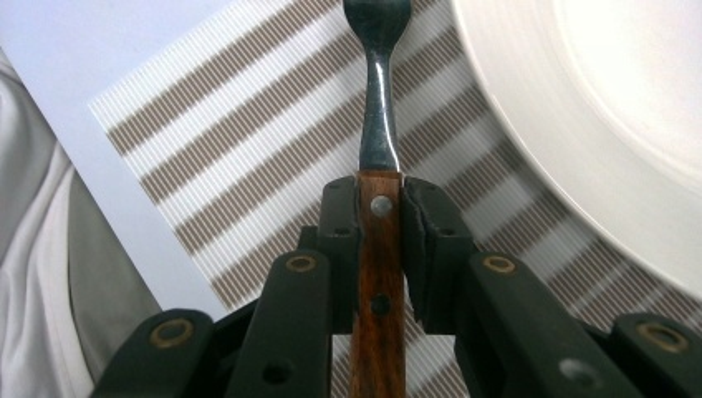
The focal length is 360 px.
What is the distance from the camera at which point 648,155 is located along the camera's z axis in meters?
0.119

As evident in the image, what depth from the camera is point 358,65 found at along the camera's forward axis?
132 mm

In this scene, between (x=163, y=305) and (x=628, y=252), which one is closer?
(x=628, y=252)

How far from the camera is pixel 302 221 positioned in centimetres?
12.3

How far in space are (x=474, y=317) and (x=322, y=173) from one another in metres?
0.074

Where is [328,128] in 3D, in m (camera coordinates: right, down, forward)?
(-0.008, -0.025, 0.128)

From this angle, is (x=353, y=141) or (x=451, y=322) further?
(x=353, y=141)

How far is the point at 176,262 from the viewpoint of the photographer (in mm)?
122

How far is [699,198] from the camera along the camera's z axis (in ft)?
0.311

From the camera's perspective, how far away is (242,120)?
130 mm

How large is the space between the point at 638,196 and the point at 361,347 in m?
0.080

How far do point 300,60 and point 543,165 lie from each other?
0.090m

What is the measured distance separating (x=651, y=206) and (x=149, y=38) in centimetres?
17.3

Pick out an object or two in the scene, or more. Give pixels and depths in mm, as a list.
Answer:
- fork [379, 166]: 98 mm

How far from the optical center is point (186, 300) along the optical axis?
4.73 inches

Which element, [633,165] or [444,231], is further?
[633,165]

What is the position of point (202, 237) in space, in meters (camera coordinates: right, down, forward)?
(-0.050, 0.013, 0.123)

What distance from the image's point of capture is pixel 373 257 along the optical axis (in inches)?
3.55
